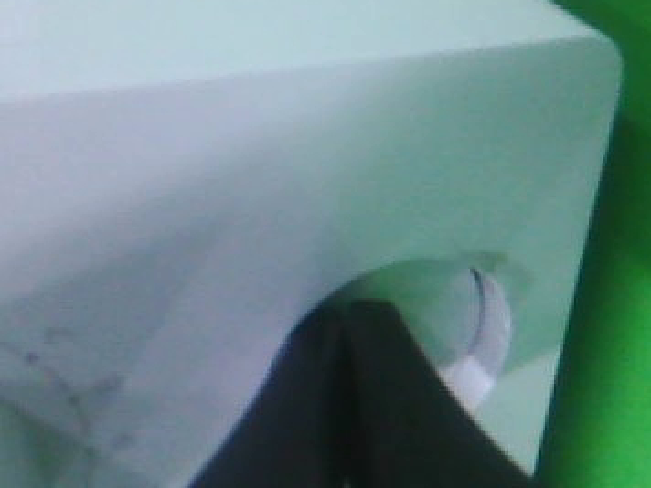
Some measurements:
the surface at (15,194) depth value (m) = 0.088
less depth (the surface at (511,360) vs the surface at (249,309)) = surface at (249,309)
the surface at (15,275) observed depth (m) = 0.093
